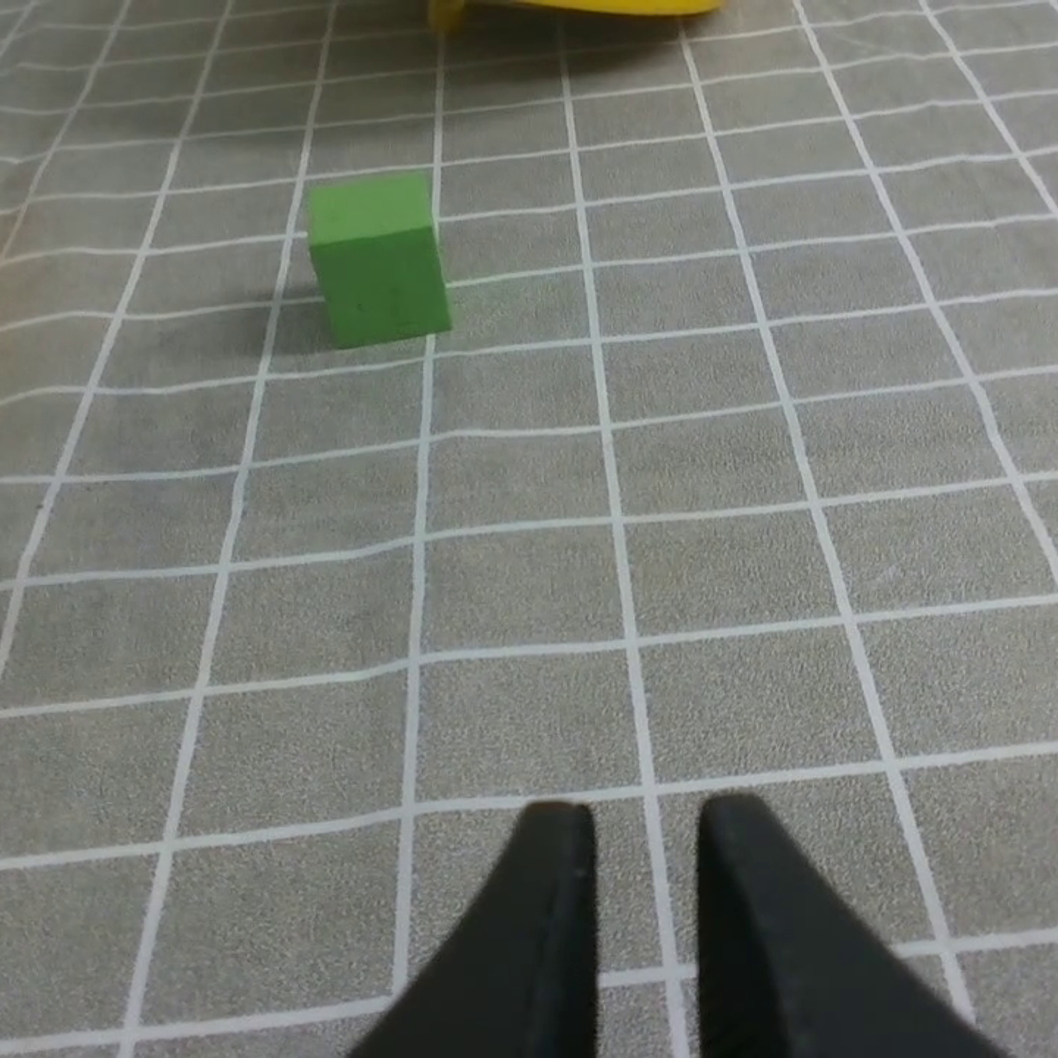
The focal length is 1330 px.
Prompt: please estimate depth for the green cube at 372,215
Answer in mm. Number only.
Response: 388

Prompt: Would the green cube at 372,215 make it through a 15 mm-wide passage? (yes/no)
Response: no

